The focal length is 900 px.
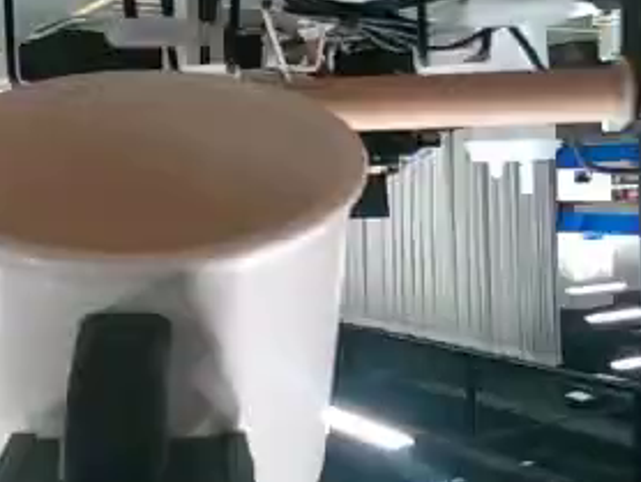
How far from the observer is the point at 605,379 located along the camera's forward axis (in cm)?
655.5

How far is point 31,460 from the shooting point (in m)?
0.13

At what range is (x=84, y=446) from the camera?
116 millimetres

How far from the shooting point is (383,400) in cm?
711.0

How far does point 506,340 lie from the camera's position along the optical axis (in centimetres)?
673.8

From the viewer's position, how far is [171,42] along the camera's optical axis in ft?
0.60

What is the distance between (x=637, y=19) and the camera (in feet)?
0.73

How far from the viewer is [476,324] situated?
6.75 m

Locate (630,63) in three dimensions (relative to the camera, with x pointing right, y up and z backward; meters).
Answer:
(0.073, 0.043, -0.223)

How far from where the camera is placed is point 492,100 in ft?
0.74
